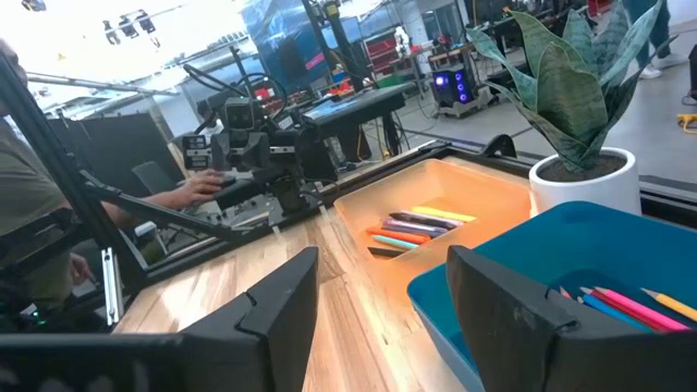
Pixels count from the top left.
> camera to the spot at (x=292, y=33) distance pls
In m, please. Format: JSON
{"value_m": 1.08}
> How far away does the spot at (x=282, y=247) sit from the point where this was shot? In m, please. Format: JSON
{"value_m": 0.66}
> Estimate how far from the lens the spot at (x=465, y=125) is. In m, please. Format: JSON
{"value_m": 4.57}
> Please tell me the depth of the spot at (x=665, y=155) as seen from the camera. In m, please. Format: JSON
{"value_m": 2.22}
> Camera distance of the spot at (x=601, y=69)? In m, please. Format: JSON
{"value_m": 0.33}
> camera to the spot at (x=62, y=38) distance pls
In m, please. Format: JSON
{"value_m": 3.80}
